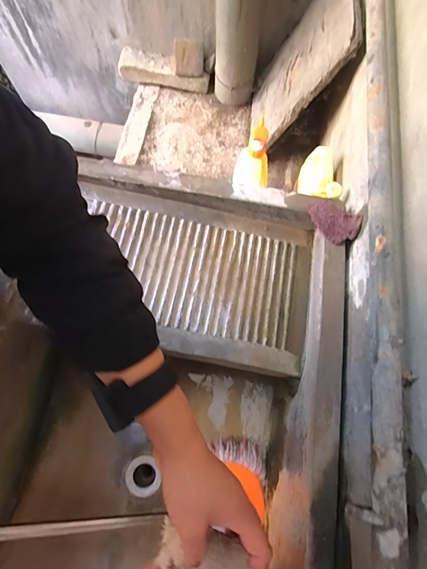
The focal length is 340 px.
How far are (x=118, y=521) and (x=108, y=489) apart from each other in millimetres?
163

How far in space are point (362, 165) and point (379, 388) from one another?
1.296 feet

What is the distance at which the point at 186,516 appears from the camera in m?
0.269

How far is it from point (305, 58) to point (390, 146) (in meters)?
0.479

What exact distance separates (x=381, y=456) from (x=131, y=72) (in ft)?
3.335

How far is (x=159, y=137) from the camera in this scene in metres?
0.906

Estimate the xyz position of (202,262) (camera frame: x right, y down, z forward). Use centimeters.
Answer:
(-1.8, -3.7, 56.3)

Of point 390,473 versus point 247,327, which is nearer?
point 390,473

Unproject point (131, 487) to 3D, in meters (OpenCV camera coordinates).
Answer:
(-0.151, 0.372, 0.619)

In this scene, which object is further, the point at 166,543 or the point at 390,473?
the point at 166,543

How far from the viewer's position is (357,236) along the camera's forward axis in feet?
1.681

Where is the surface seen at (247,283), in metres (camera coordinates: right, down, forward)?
(0.057, -0.002, 0.562)

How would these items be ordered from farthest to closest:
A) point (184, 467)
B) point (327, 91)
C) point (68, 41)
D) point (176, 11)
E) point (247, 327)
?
1. point (68, 41)
2. point (176, 11)
3. point (327, 91)
4. point (247, 327)
5. point (184, 467)

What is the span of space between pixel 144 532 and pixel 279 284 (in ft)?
1.587

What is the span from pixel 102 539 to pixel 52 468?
0.151 metres

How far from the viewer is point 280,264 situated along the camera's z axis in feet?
1.892

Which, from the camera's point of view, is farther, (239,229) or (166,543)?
(239,229)

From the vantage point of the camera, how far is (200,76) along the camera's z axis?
899 millimetres

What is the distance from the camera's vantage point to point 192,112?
3.077ft

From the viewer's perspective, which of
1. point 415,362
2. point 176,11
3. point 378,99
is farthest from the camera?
point 176,11

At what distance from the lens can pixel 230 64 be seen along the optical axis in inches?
32.98

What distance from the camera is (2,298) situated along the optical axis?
0.477 m

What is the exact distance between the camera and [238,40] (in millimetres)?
788
